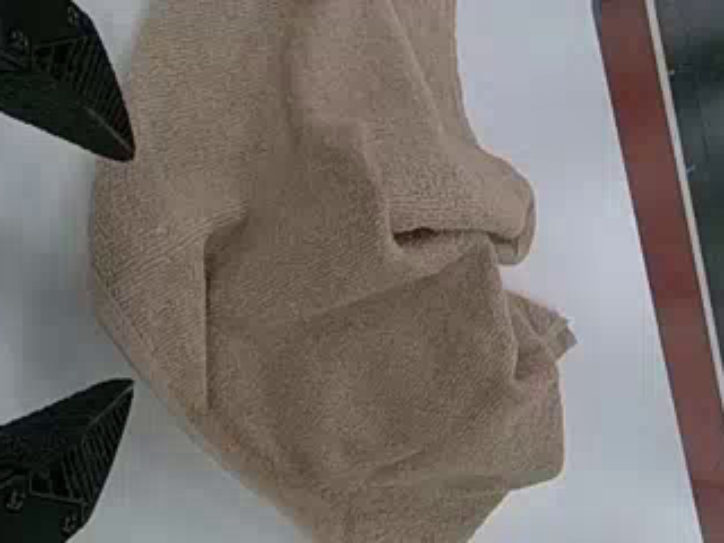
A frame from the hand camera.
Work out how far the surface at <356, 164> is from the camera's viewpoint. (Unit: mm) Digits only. 258
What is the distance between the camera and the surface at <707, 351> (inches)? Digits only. 111.7
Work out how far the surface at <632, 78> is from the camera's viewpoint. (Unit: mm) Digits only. 2425
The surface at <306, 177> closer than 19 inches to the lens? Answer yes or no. Yes.
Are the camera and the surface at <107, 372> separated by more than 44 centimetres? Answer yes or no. No.
